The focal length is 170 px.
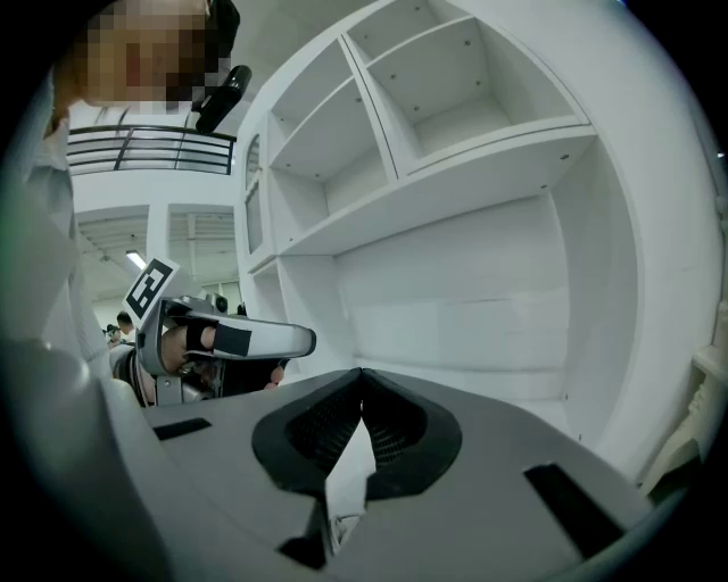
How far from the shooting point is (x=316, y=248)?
488 mm

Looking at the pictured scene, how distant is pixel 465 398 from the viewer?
66 mm

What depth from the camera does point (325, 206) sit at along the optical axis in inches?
25.32

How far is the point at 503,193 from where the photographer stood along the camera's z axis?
0.859ft

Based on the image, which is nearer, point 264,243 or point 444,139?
point 444,139

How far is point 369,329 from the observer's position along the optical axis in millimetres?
613

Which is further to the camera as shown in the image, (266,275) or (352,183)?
(266,275)

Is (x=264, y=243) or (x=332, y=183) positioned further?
(x=332, y=183)

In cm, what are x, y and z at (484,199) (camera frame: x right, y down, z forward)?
(25.0, -18.5, 29.3)

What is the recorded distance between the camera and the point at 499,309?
0.36 m

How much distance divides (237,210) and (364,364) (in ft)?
6.64

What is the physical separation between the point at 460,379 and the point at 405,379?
1.520 ft

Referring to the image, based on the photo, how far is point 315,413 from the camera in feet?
0.21

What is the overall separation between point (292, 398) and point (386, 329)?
517 millimetres

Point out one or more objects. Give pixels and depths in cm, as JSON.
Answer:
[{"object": "white shelving", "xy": [455, 171], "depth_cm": 18.8}]

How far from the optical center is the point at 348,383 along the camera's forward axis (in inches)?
3.57

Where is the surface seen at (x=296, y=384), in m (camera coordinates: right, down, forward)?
(-0.038, 0.054, 0.085)

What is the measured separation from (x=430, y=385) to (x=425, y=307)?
16.49 inches
